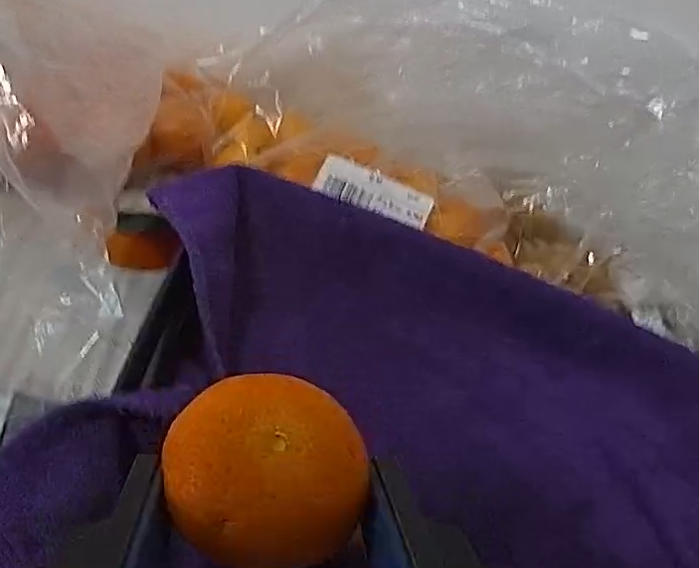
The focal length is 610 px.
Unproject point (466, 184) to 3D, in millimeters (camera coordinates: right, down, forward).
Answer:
(67, -56, 338)

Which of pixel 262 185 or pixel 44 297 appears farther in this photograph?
pixel 262 185

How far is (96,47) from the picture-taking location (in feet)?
0.84

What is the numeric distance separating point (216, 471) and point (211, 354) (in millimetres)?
87

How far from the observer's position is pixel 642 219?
35.6cm

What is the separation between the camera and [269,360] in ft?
0.71

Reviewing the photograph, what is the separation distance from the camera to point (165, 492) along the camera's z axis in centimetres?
10.3

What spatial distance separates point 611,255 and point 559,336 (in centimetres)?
7.8

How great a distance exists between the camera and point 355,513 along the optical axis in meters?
0.11

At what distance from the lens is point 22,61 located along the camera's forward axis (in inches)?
8.24

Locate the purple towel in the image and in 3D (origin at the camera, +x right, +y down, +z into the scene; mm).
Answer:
[525,381], at (82, 44, 273)

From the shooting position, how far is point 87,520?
0.11 meters

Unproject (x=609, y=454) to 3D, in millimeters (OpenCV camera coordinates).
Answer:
(121, 75, 257)

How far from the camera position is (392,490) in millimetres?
105

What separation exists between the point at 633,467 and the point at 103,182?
0.847 ft

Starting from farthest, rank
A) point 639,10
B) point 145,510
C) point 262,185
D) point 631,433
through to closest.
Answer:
point 639,10 → point 631,433 → point 262,185 → point 145,510

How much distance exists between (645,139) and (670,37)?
77 mm

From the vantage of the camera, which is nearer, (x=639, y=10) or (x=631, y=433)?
(x=631, y=433)
